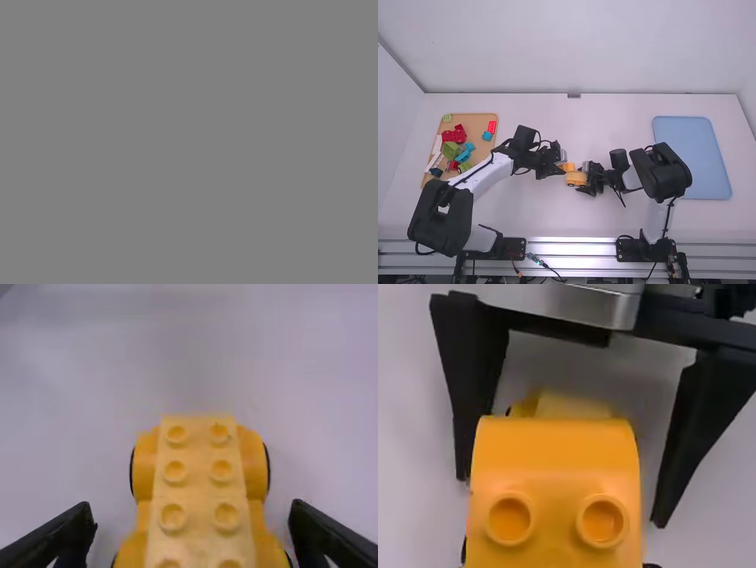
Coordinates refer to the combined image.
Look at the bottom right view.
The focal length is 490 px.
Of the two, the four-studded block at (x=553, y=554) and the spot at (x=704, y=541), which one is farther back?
The spot at (x=704, y=541)
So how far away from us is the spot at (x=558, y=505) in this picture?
86 mm
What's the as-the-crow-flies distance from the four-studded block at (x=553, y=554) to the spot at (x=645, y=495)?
152 mm
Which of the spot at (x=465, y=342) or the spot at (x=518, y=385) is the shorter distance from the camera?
The spot at (x=465, y=342)
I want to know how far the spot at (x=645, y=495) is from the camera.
230 mm
